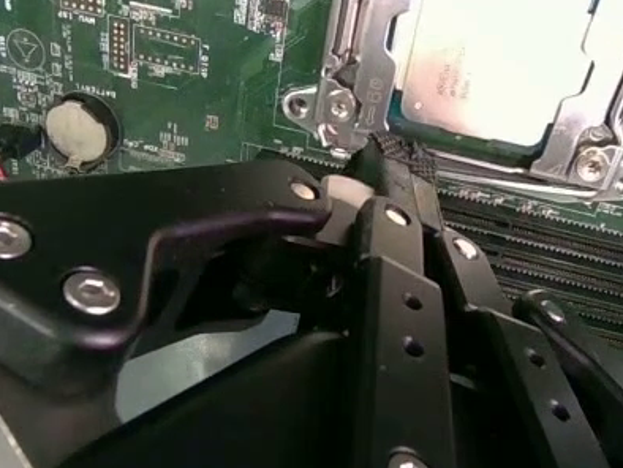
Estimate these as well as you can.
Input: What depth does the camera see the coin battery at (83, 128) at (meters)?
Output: approx. 0.192 m
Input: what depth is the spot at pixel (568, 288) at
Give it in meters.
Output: approx. 0.187 m
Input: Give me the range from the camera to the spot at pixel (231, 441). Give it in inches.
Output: approx. 2.6 in
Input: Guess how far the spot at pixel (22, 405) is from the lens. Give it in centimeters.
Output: approx. 6.8 cm
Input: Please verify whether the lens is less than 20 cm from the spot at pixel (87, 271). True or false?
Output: true
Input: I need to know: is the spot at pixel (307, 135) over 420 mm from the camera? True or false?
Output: false
